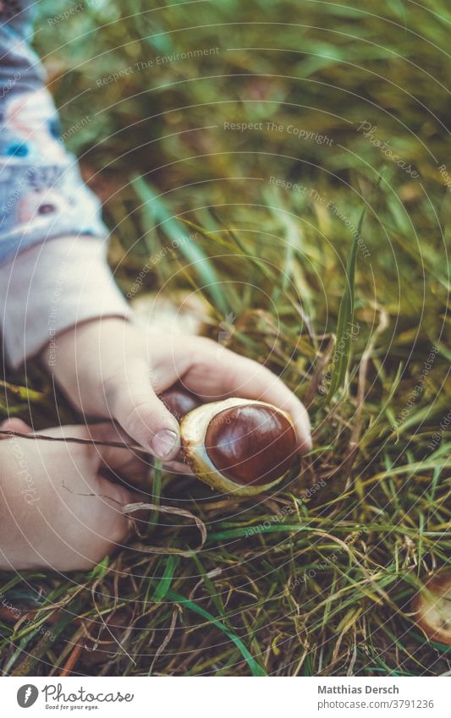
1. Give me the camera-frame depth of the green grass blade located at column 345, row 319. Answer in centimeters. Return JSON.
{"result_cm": 37.6}
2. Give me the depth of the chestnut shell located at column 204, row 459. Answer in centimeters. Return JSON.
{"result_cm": 34.6}
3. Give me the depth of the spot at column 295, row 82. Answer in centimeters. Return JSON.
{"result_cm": 41.6}
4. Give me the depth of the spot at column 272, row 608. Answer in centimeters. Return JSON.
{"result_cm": 36.4}
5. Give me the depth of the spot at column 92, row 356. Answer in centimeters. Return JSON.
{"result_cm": 36.9}
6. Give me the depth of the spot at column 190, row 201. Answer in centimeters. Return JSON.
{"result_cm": 40.7}
